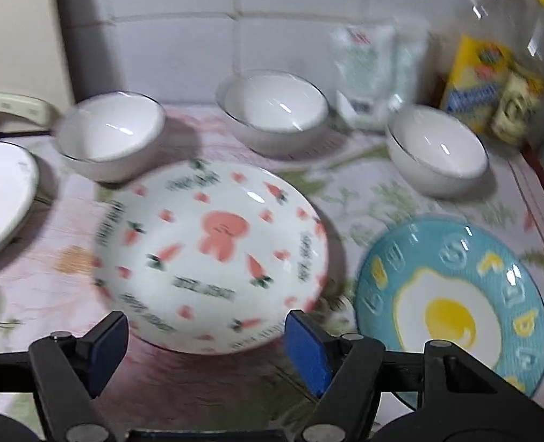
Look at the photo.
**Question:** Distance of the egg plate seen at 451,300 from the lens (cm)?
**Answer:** ~33.7 centimetres

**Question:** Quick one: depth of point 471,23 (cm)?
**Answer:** ~37.9 centimetres

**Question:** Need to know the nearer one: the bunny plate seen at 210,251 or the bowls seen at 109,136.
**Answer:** the bunny plate

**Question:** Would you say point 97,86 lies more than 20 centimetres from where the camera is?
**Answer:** yes

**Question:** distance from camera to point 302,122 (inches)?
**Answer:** ~17.7 inches

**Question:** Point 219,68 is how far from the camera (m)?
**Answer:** ~0.471 metres

